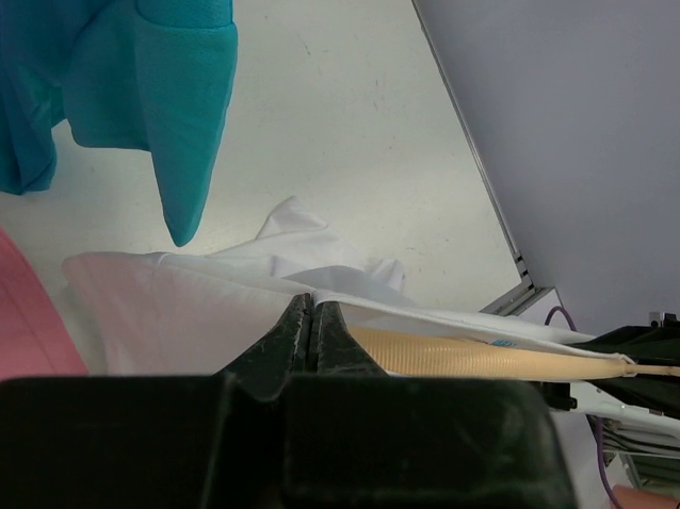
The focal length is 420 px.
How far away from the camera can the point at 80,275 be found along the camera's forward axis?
0.386 meters

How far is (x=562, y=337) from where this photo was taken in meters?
0.316

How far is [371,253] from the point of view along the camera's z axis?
1.962ft

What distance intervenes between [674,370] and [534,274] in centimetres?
58.2

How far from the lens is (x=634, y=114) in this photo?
2.073 feet

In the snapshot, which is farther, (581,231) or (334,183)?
(581,231)

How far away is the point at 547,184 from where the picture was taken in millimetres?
760

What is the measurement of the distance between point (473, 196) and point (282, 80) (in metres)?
0.388

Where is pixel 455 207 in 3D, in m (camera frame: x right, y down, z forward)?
(0.197, -0.081, 0.718)

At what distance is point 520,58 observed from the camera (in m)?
0.724

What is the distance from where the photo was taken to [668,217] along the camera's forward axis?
64.2 centimetres

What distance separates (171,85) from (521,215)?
2.506 feet

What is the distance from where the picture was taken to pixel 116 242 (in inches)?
16.53

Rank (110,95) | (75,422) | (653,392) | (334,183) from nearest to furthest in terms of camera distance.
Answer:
(75,422)
(110,95)
(653,392)
(334,183)

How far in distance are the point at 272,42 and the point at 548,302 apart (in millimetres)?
664

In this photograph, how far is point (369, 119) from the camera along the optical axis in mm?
648

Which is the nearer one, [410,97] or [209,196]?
[209,196]

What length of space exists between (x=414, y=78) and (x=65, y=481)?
2.563 ft

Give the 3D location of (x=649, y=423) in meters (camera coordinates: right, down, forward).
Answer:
(0.394, 0.215, 0.533)

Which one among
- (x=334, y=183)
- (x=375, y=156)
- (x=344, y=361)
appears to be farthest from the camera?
(x=375, y=156)

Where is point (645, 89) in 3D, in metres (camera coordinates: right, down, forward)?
(0.445, -0.240, 0.614)

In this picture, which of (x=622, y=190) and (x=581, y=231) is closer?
(x=622, y=190)

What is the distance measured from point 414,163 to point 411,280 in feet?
0.640
